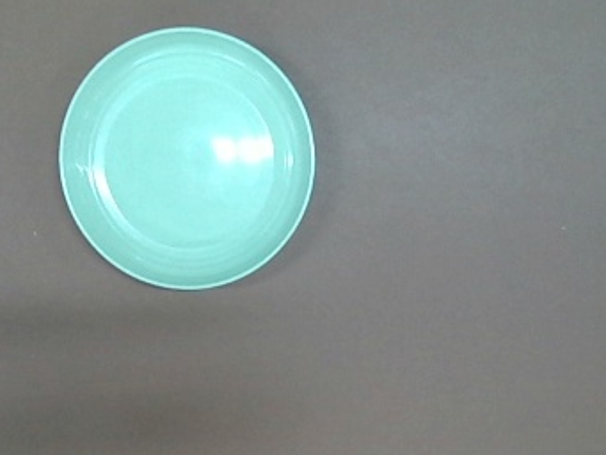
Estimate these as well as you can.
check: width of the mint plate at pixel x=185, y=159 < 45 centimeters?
Yes.
